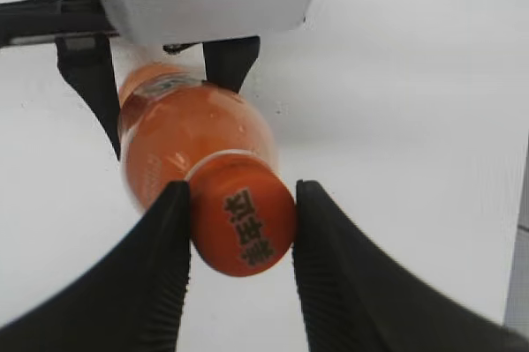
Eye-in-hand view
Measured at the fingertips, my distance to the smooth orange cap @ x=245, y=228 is 0.5 in.
